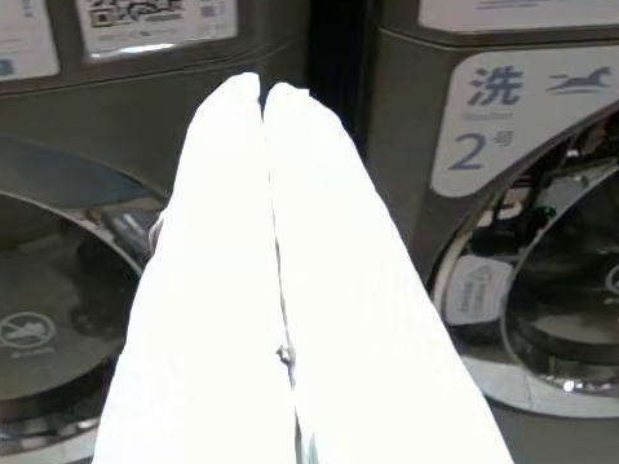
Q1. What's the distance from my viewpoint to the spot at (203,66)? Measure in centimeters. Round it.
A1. roughly 58 centimeters

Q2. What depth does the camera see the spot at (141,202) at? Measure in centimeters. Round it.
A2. roughly 68 centimeters

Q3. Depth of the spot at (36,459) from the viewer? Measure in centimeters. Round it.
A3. roughly 95 centimeters

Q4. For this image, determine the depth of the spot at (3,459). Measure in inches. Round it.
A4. roughly 37 inches

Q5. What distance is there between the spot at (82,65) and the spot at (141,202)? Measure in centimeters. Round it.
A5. roughly 16 centimeters

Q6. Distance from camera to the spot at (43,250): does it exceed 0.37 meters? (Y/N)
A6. Y

